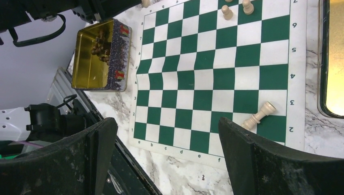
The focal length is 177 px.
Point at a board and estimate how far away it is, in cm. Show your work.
Position in the image: (203, 77)
Opposite edges: (134, 82), (305, 85)
Size in the image = sqrt((305 - 134)^2 + (85 - 82)^2) = 171 px
True size ≈ 32.9 cm
Depth = focal length * true size / size in the image = 177 * 32.9 / 171 = 34.1 cm
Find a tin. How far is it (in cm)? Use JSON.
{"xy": [87, 65], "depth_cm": 53.1}
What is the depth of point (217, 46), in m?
0.311
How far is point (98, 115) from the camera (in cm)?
49.9
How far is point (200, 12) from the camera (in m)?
0.339
